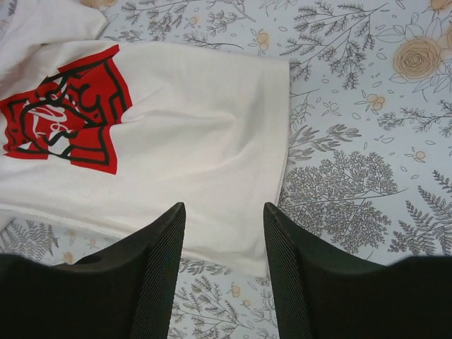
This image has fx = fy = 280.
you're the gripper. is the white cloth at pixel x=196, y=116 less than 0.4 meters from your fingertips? Yes
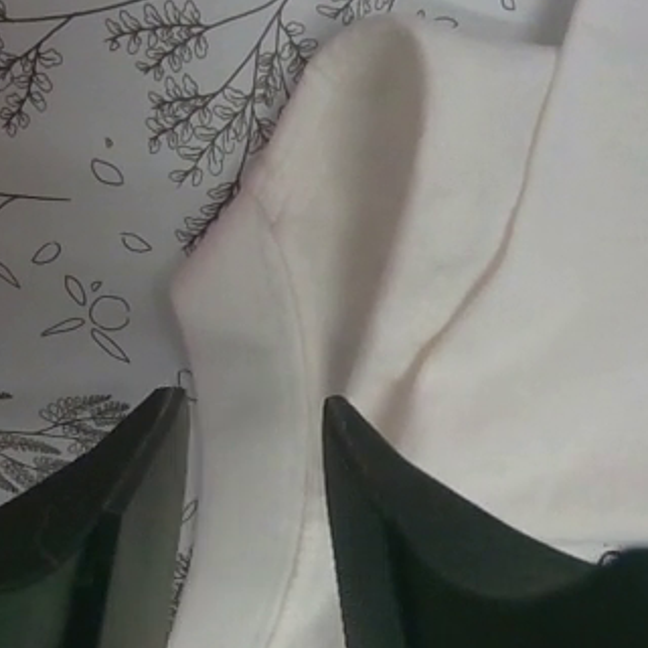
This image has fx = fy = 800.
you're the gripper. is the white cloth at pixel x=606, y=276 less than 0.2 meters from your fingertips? Yes
